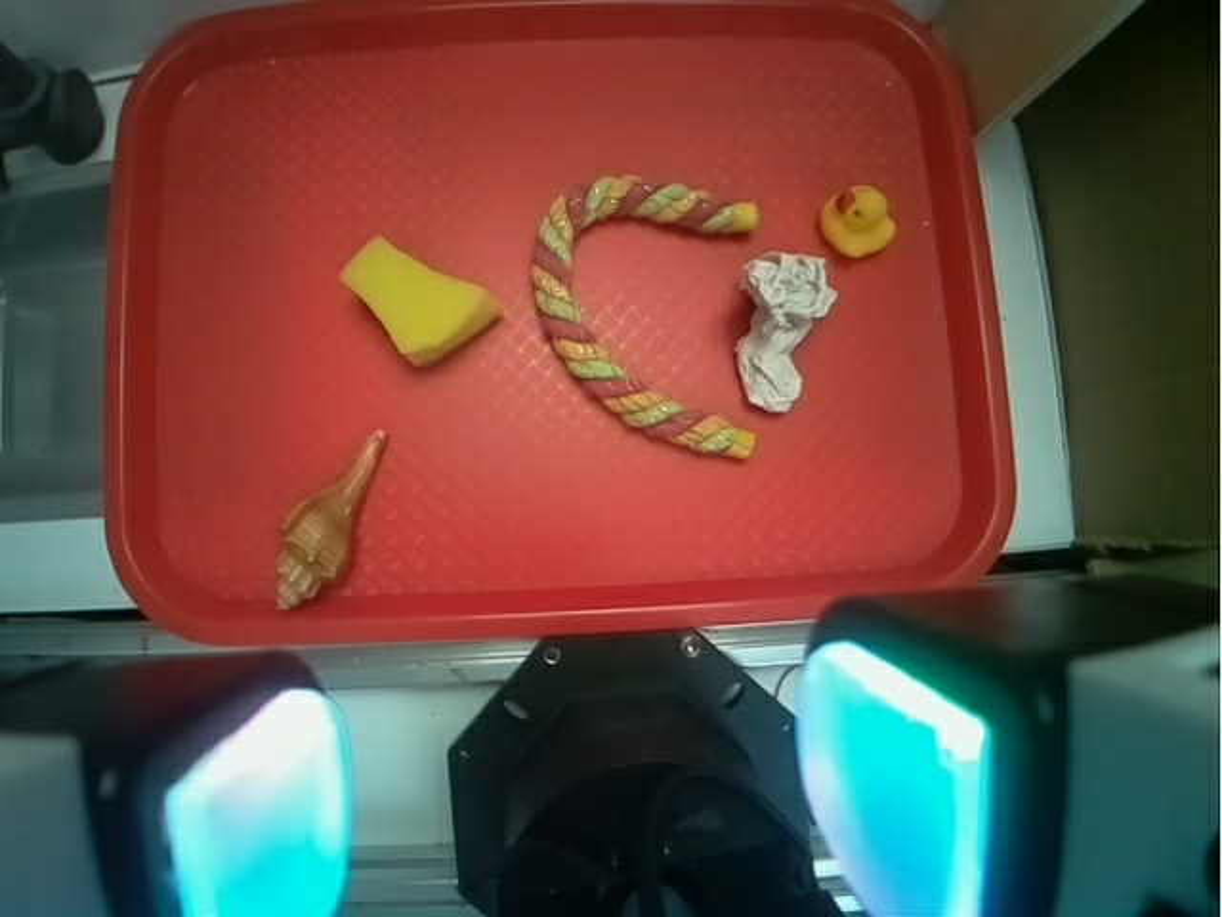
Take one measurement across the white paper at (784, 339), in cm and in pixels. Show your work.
True size ≈ 7.0 cm
Edge pixels: (778, 413), (792, 254)
Size in pixels = √((792 - 778)² + (413 - 254)²) = 160 px
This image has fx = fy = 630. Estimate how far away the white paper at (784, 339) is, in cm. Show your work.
Distance = focal length × true size / size in pixels = 630 × 7.0 / 160 = 27.6 cm
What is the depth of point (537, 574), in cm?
28.7
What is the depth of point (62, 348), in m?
0.290
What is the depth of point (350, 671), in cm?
28.4
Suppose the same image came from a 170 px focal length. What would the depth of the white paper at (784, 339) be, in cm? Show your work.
Distance = focal length × true size / size in pixels = 170 × 7.0 / 160 = 7.4 cm
